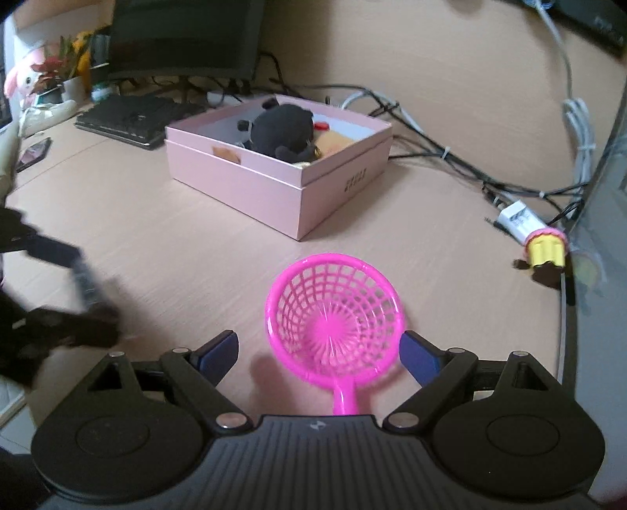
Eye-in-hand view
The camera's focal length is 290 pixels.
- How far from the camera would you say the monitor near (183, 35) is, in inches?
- 16.3 in
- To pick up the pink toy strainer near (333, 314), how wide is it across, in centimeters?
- 8.7 cm
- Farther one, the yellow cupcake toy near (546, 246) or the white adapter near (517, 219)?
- the white adapter
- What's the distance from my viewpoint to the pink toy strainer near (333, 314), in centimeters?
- 19.7 cm
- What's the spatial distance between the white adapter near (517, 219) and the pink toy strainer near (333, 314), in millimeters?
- 282 mm
